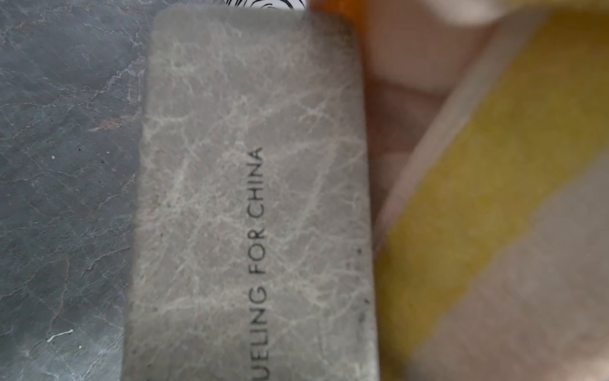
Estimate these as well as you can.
[INFO] spatial distance the spot at pixel (x=5, y=182) to the grey eyeglass case at (x=244, y=223) (millimetres): 205
[INFO] depth order the spot at pixel (x=5, y=182) vs the grey eyeglass case at (x=244, y=223) - farther: spot at pixel (x=5, y=182)
[INFO] depth to the spot at pixel (x=202, y=277) (millimetres): 72
[INFO] closest to lens, the spot at pixel (x=289, y=335) or the spot at pixel (x=123, y=17): spot at pixel (x=289, y=335)
[INFO] camera-to-spot at pixel (x=510, y=132) distance (millimetres): 71
[INFO] Euclidean the spot at pixel (x=202, y=277)–the spot at pixel (x=272, y=200) (millimetres): 27
